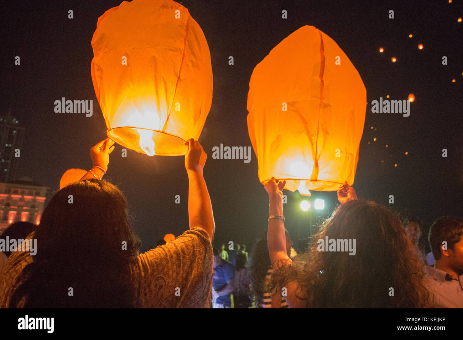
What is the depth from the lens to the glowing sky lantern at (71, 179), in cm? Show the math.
Edges: (59, 185), (87, 171)
Physical size across the view ≈ 30.6 cm
Size in pixels = √((87 − 59)² + (185 − 171)²) = 31 px
Focal length ≈ 310 px
Distance from the camera = focal length × physical size / size in pixels = 310 × 30.6 / 31 = 306.0 cm
